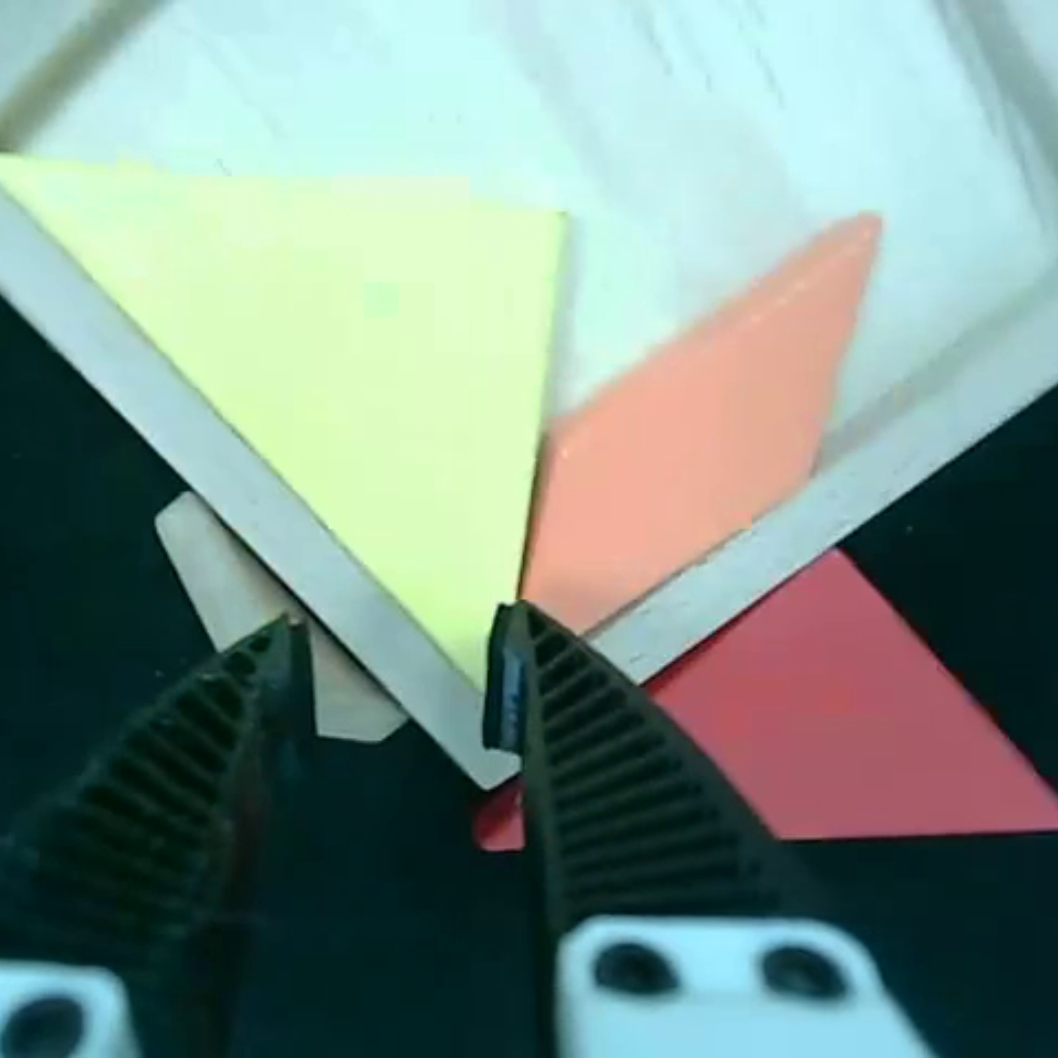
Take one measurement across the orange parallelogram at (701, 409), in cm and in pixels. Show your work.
True size ~ 2.8 cm
Edge pixels: (657, 346), (769, 507)
Size in pixels = sqrt((769 - 657)**2 + (507 - 346)**2) = 196 px
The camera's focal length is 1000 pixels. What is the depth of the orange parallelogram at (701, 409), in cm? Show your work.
Depth = focal length * true size / size in pixels = 1000 * 2.8 / 196 = 14.3 cm
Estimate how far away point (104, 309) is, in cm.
12.6
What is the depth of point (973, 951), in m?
0.177
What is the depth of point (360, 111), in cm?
12.6
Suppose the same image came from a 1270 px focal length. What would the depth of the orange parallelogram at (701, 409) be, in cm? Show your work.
Depth = focal length * true size / size in pixels = 1270 * 2.8 / 196 = 18.1 cm
